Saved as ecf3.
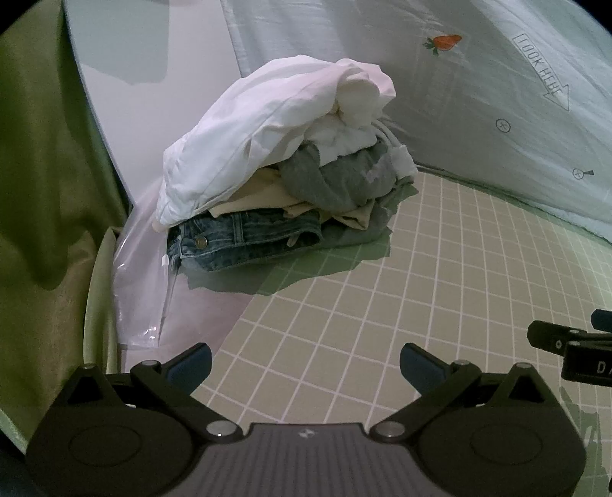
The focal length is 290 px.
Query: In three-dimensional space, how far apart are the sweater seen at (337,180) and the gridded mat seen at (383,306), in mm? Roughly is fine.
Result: 170mm
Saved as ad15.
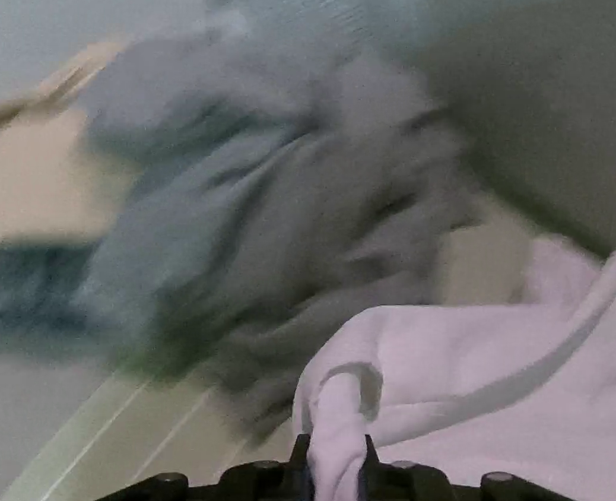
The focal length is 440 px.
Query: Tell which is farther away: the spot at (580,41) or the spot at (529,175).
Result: The spot at (529,175)
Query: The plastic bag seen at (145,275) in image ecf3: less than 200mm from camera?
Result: No
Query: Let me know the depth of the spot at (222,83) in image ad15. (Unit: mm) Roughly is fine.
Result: 204mm
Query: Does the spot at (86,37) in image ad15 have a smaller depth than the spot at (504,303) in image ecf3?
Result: No
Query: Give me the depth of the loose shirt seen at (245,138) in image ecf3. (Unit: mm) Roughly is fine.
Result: 307mm
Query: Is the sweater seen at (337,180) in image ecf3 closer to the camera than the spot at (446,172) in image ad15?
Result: No
